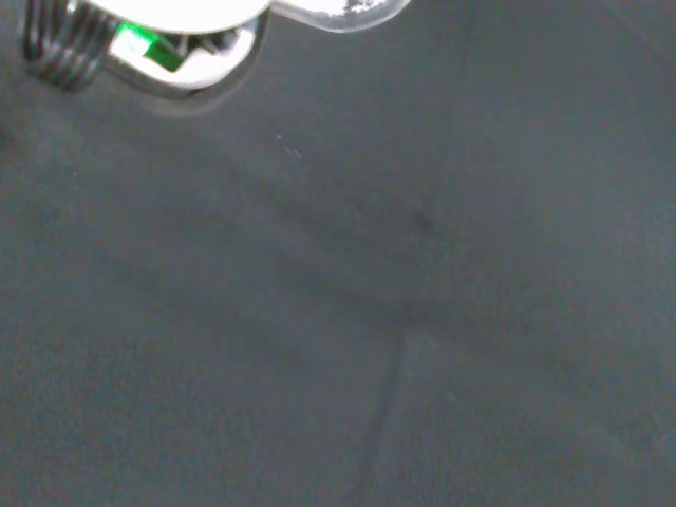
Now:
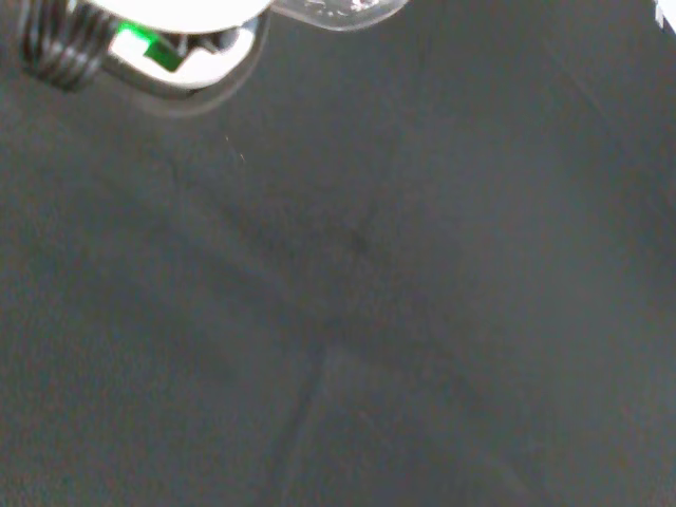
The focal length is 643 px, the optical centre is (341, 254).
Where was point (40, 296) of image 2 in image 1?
[117, 307]
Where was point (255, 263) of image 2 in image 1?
[320, 254]
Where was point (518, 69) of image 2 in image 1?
[570, 25]
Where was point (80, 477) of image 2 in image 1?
[176, 480]
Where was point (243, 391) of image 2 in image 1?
[325, 382]
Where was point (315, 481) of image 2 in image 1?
[409, 467]
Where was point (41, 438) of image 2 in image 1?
[134, 445]
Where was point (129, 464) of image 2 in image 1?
[221, 463]
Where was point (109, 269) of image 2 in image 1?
[179, 275]
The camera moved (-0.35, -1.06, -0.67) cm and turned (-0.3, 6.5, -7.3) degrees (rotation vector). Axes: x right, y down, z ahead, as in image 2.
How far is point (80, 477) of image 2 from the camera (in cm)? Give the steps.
In image 1: (176, 480)
Lens distortion: small
Corrected for the turn = (176, 480) rotated by (0.3, -6.5, 7.3) degrees = (67, 457)
Parallax in y = 457 - 477 = -20 px
Pixels from centre = 457 - 254 = 203 px
Depth = (focal length * move down - pixels from centre * move ahead) / parallax = (643 * (-1.06) - 203 * (-0.67)) / (-20) = (-681.58 - (-136.01)) / (-20) = -545.57 / (-20) = 27.3 cm
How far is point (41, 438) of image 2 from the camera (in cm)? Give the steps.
In image 1: (134, 445)
Lens distortion: small
Corrected for the turn = (134, 445) rotated by (0.3, -6.5, 7.3) degrees = (27, 416)
Parallax in y = 416 - 438 = -22 px
Pixels from centre = 416 - 254 = 162 px
Depth = (focal length * move down - pixels from centre * move ahead) / parallax = (643 * (-1.06) - 162 * (-0.67)) / (-22) = (-681.58 - (-108.54)) / (-22) = -573.04 / (-22) = 26.0 cm
